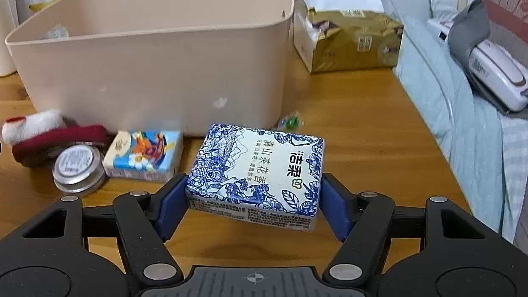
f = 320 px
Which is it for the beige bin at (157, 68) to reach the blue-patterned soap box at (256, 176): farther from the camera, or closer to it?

closer

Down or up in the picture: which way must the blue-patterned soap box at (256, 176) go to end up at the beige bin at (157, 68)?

up

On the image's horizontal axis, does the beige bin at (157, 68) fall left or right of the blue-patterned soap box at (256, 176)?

left

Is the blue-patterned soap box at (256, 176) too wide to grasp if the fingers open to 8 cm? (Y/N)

N

